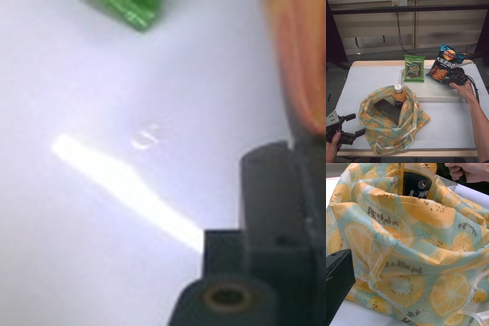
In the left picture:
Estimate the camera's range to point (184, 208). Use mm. 159 mm
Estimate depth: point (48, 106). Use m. 0.19 m
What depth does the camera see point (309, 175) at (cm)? 9 cm
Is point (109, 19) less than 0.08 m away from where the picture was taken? no
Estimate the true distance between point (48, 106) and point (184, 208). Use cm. 6 cm
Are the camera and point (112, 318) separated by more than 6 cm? yes
